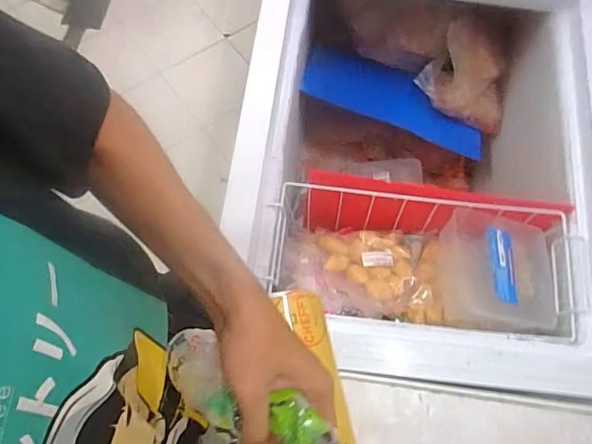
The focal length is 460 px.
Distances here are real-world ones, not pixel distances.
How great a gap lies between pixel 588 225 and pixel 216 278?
71.0cm

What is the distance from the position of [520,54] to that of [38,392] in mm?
1139

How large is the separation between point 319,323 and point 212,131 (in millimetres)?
1358

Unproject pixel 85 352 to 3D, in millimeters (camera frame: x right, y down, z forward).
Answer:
(-120, 75, 266)

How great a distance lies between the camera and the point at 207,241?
1.170ft

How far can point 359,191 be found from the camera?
81.2 cm

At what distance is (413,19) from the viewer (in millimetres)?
1067

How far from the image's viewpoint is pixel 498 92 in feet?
3.793

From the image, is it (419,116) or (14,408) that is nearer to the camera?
(14,408)

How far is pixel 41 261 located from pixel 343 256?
65.9 cm

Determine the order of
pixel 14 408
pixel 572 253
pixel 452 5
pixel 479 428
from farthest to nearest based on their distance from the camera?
pixel 452 5, pixel 572 253, pixel 479 428, pixel 14 408

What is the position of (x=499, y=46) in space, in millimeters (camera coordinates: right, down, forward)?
(473, -406, 1062)

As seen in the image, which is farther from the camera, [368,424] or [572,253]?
[572,253]

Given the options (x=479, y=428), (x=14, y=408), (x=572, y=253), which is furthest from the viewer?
(x=572, y=253)

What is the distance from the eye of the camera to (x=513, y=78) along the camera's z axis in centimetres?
109.2

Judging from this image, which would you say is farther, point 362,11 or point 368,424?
point 362,11

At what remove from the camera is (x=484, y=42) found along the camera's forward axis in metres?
1.064

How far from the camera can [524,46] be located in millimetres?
1024

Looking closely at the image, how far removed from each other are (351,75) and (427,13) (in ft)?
0.773

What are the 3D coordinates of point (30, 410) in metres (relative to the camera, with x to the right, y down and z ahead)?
(-0.129, 0.092, 0.227)

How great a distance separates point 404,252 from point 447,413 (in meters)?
0.363

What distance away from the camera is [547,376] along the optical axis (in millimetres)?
647

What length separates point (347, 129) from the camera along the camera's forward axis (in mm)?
1383
